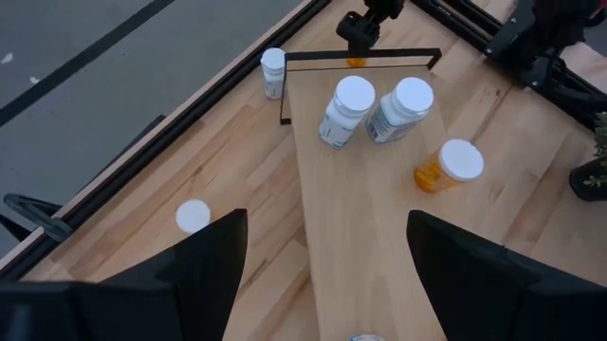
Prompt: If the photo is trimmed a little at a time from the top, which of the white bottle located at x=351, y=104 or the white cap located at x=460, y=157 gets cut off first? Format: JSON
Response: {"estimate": "the white bottle"}

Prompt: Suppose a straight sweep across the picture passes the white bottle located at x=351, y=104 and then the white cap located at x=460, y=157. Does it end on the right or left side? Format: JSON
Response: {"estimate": "right"}

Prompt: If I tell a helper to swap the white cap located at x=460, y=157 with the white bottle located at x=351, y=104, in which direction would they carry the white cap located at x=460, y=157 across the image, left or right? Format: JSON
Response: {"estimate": "left"}

